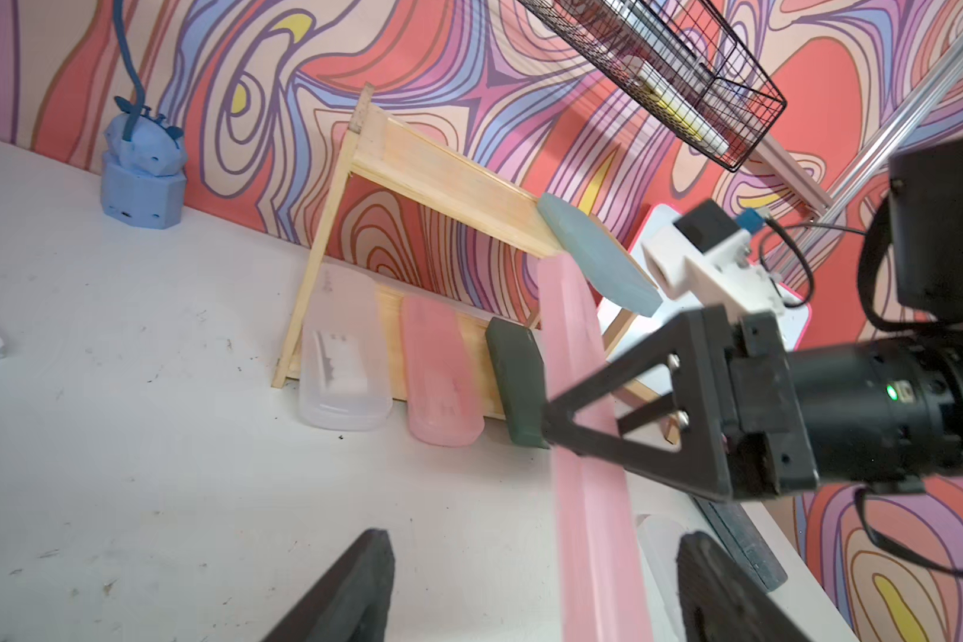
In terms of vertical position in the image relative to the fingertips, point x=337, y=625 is further down.
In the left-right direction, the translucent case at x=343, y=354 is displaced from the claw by 186 millimetres left.
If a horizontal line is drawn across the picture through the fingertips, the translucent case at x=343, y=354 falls above it.
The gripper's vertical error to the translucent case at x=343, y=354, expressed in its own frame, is 102 millimetres down.
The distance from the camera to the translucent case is 377 millimetres.
